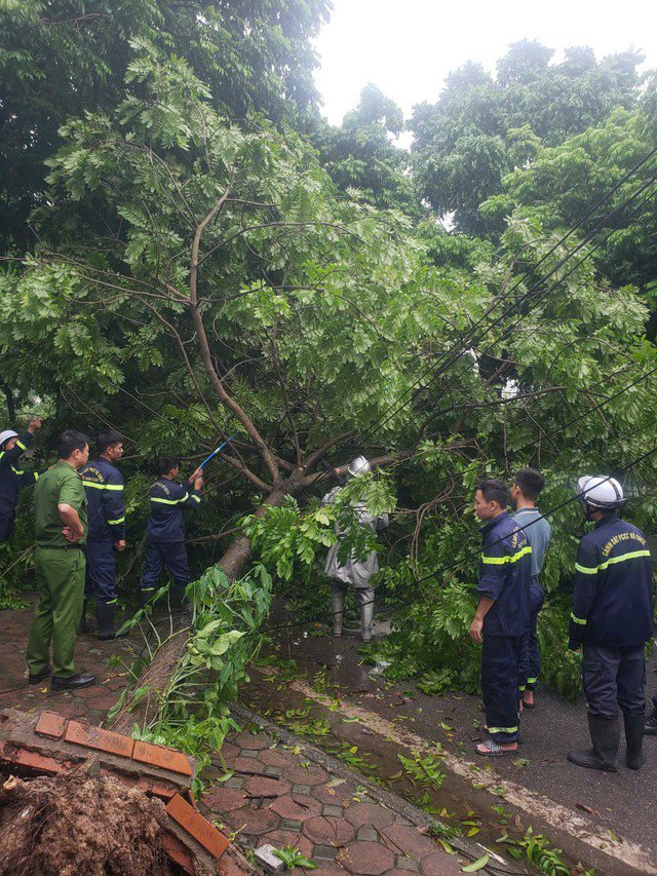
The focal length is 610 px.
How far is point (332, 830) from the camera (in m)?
2.910
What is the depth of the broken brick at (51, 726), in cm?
238.5
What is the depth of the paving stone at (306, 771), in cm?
342.4
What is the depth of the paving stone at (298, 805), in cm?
308.6
